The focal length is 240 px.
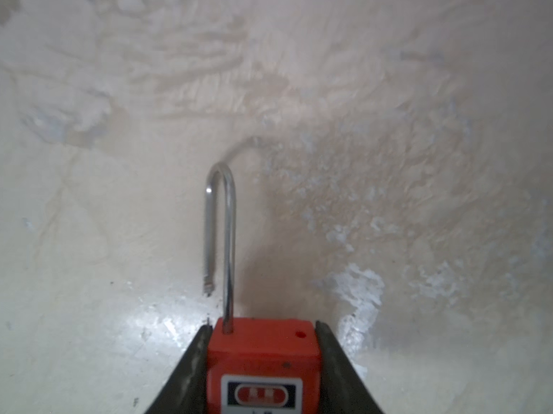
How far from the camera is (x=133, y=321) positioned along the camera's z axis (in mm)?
116

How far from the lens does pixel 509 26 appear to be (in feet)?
0.33

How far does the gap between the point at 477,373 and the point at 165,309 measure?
0.474 ft

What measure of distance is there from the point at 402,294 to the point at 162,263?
0.363ft

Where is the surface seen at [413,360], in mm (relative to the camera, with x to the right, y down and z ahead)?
(61, 65, 113)

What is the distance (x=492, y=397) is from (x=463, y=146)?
0.10 m

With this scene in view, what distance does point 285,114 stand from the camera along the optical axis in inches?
4.14

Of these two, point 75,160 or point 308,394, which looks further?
point 75,160

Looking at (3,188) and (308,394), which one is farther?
(3,188)

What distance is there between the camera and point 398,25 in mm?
101

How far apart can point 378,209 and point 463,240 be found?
0.04 metres

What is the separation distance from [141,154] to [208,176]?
0.109 feet

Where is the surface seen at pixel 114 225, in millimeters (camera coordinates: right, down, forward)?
(-78, 8, 112)

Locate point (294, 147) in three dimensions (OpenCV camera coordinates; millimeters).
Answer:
(8, -25, 106)

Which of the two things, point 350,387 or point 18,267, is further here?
point 18,267

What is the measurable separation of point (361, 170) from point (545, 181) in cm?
7.3

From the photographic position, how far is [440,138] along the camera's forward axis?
104 mm

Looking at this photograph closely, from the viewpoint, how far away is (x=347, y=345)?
0.11 m

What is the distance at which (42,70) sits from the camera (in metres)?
0.11

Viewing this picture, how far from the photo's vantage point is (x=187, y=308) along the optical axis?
0.12 m

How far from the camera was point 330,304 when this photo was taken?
11.2cm
